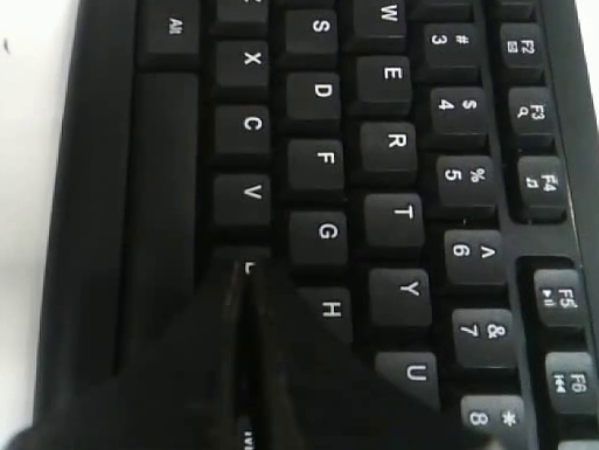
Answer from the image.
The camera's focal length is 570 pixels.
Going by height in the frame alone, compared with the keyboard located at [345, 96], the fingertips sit lower.
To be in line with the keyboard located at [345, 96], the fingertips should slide 2.8cm right.
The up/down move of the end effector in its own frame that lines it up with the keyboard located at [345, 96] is 3.8cm up.
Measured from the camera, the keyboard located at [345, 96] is 15.6cm away.
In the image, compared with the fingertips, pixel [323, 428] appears lower.
